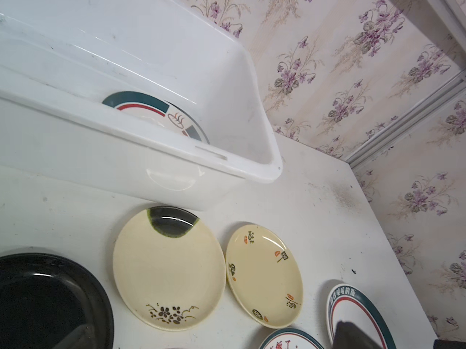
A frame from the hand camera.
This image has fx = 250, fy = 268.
> Where in the image can you see a big white plastic bin?
column 67, row 143
> Point to the smaller cream plate, then give the depth in inches.
column 263, row 275, 15.8 in
> Point to the bigger cream plate.
column 170, row 273
